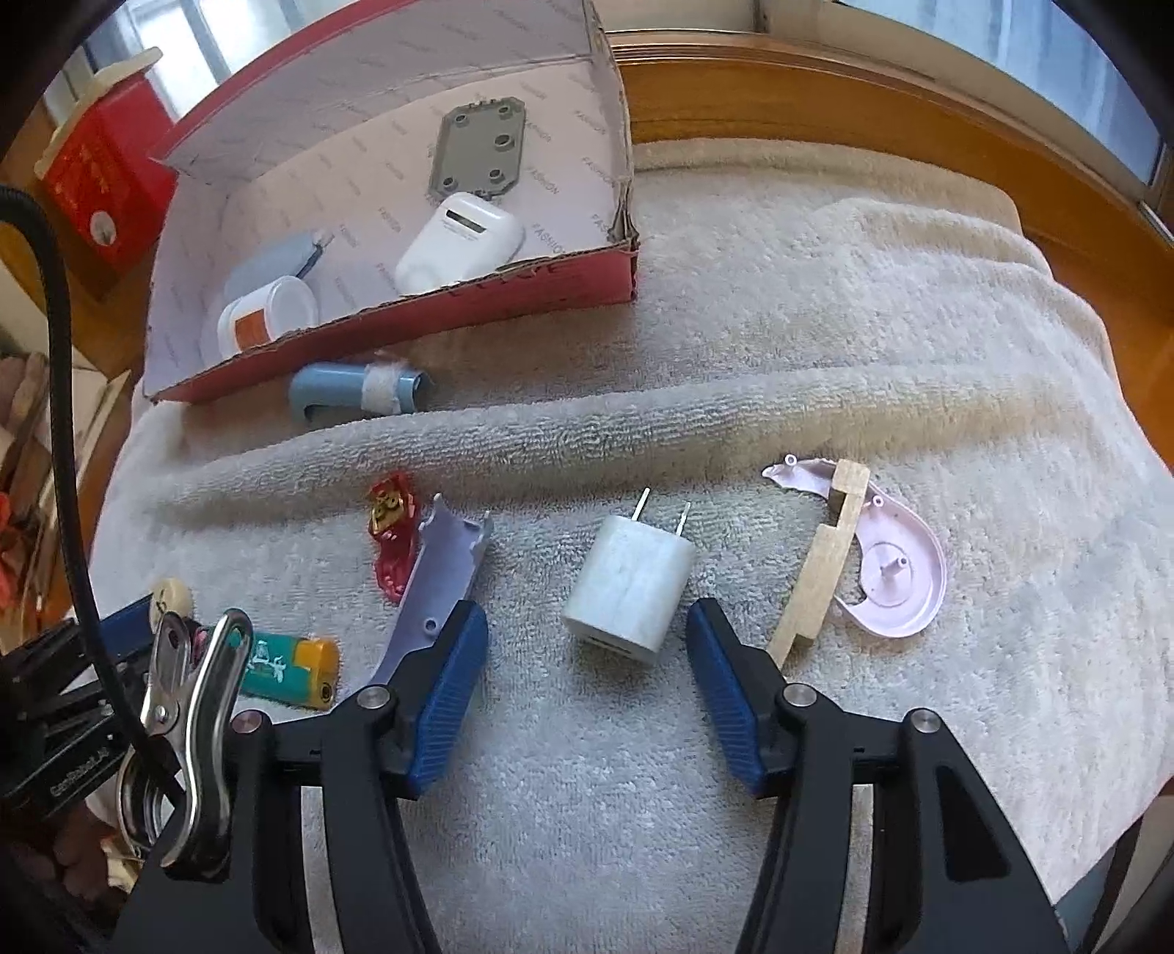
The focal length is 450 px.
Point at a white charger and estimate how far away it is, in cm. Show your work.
Position in the image: (633, 574)
Endpoints: (589, 553), (683, 590)
Size in pixels = √((683 - 589)² + (590 - 553)²) = 101 px
Actual size ≈ 2.4 cm
Distance from the camera = focal length × actual size / size in pixels = 450 × 2.4 / 101 = 10.7 cm
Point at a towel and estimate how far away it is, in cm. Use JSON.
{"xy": [829, 299], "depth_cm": 15.8}
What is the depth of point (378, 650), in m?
0.13
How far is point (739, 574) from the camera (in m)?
0.12
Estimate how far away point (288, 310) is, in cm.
16.7
